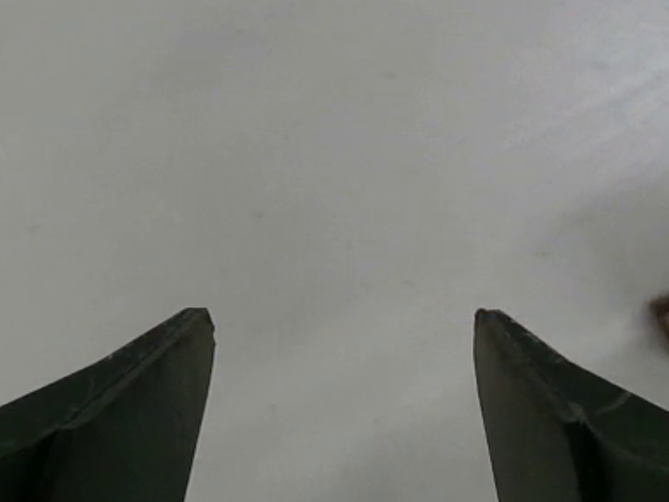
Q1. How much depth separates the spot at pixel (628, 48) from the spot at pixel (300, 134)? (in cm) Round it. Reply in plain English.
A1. The spot at pixel (300, 134) sits 5 cm further back.

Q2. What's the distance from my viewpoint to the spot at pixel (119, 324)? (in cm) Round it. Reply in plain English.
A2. 35 cm, roughly.

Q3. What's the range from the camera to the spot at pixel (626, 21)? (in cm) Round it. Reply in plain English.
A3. Roughly 27 cm from the viewpoint.

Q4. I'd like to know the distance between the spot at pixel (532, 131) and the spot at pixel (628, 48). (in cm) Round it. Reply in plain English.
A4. approx 5 cm

